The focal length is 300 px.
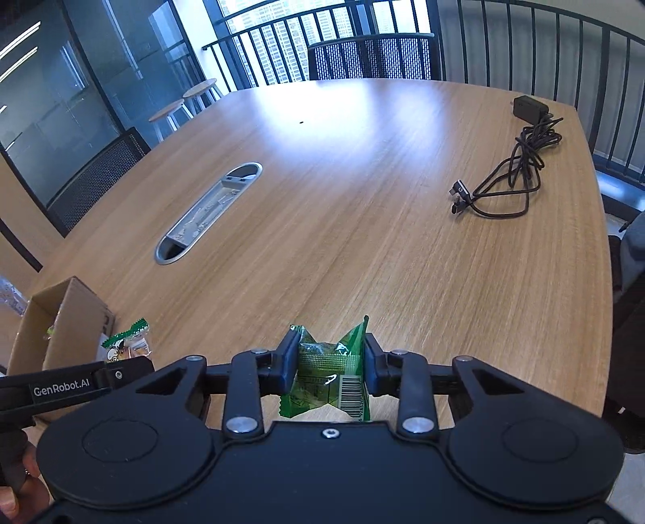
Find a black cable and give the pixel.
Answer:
(512, 173)

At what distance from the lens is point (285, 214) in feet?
1.34

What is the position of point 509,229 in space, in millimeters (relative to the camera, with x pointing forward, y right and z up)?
(302, 206, 44)

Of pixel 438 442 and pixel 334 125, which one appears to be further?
pixel 334 125

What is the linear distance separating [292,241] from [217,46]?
235.5 centimetres

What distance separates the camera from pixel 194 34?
166.6 centimetres

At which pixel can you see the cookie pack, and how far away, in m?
(129,343), 0.184 m

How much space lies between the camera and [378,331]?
0.27 metres

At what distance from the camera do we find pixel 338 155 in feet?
1.55

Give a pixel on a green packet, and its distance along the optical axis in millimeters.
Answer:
[331, 375], 118 millimeters

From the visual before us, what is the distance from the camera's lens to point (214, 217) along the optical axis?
451 mm

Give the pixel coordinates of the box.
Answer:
[69, 323]

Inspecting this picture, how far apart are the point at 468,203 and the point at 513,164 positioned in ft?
0.45

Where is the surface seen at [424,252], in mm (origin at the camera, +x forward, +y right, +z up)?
(312, 101, 16)

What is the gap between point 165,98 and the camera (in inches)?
71.55

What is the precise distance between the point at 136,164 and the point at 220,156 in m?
0.44

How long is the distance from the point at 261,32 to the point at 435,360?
7.014 ft

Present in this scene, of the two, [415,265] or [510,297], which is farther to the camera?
[415,265]

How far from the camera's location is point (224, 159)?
1.898 ft

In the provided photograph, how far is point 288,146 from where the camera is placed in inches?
21.07

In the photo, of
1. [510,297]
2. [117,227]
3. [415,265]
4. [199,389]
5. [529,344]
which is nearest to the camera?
[199,389]
